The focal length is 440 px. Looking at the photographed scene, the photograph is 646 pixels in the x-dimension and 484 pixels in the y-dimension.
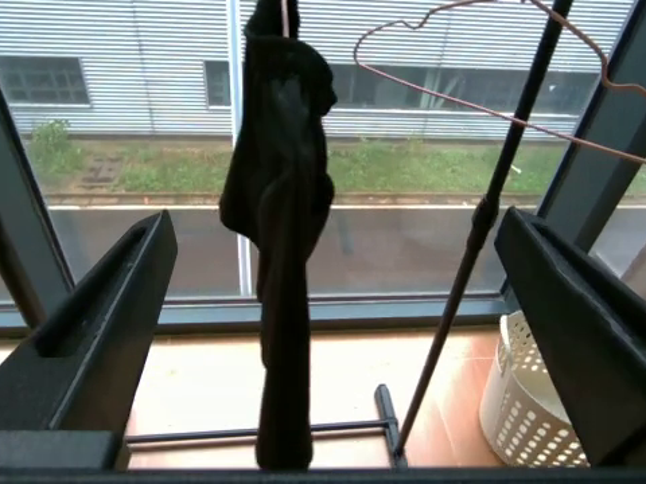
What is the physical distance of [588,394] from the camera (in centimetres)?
14.0

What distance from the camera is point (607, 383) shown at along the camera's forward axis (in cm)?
13.1

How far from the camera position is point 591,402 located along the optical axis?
13.8cm

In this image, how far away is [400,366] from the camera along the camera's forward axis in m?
1.41
